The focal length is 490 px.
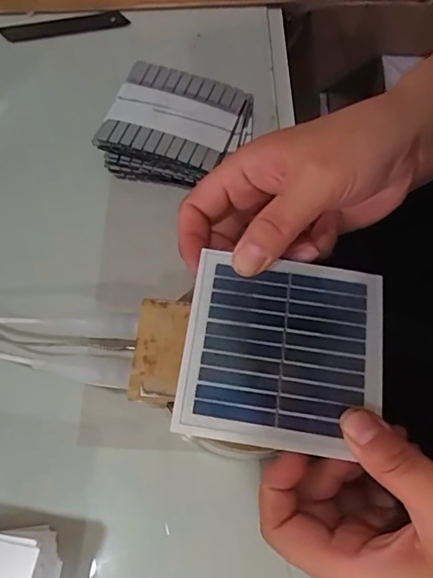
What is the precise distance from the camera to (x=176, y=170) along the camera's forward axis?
0.322 meters

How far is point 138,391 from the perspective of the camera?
0.761ft

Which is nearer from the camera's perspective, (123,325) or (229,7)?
(123,325)

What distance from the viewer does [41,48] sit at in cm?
39.1

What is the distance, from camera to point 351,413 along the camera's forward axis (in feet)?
0.737

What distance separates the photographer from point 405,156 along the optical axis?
0.836 ft

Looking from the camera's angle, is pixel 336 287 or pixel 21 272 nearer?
pixel 336 287

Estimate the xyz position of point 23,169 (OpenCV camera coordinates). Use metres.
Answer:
(-0.140, -0.085, 0.348)

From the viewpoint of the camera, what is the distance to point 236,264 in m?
0.254

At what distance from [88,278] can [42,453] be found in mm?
108

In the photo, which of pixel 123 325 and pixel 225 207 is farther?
pixel 225 207

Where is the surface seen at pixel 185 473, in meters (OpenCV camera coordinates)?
(-0.017, 0.099, 0.259)

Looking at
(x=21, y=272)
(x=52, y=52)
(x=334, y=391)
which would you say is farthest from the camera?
(x=52, y=52)

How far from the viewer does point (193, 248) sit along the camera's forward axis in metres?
0.262

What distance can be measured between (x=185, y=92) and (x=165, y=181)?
0.218ft

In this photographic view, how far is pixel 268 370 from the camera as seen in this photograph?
0.779ft

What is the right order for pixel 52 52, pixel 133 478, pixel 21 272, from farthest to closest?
pixel 52 52
pixel 21 272
pixel 133 478

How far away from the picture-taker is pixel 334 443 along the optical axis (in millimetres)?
225

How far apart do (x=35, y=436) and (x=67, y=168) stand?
0.197 metres

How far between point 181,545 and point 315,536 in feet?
0.245

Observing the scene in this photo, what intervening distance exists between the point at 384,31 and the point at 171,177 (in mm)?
820

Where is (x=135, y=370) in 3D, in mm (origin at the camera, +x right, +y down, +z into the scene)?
(-40, 40, 235)

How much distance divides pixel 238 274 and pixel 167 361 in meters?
0.058
